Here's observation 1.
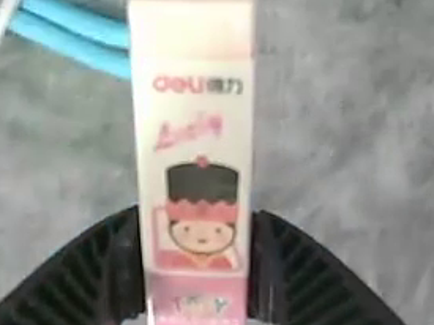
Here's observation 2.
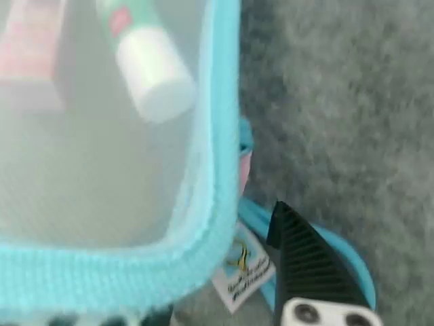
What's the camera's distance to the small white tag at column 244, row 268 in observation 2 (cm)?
14.6
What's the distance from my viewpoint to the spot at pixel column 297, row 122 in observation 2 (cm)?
15.7
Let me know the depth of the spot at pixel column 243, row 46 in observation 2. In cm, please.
16.0
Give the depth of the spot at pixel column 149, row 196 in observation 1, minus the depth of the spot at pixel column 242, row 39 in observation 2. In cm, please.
-4.5
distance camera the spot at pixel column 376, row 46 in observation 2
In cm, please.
16.3
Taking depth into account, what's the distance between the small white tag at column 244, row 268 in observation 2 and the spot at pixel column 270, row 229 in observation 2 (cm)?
2.4
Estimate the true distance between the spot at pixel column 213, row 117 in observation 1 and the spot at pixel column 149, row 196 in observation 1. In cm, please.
1.9
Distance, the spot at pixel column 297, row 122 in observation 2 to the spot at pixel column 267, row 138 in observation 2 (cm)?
1.8
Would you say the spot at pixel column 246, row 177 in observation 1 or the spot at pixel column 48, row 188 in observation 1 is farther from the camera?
spot at pixel column 48, row 188 in observation 1
